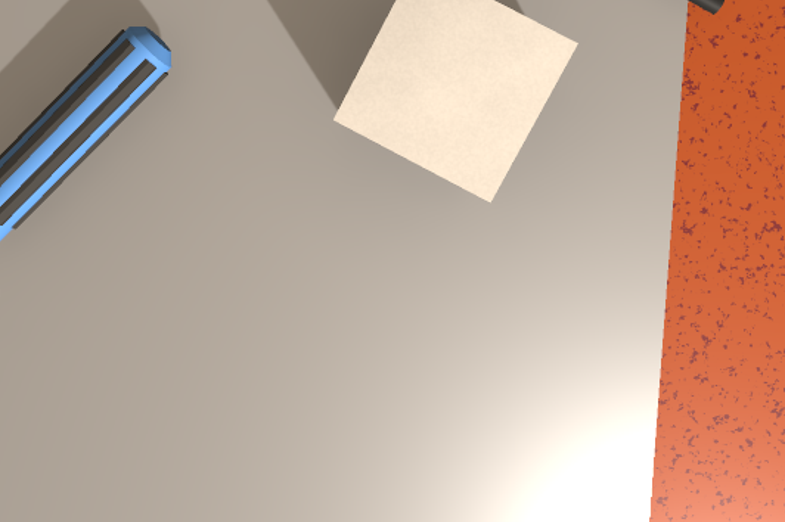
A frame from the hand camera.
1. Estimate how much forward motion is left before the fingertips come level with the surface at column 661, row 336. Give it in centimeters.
9.9
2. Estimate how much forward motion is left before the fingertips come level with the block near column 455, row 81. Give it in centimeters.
9.1
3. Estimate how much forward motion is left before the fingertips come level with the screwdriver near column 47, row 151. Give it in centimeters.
11.4
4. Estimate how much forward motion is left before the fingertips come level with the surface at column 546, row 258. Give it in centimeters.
10.9
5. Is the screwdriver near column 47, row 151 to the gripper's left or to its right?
left
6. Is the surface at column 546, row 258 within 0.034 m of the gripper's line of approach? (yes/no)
No
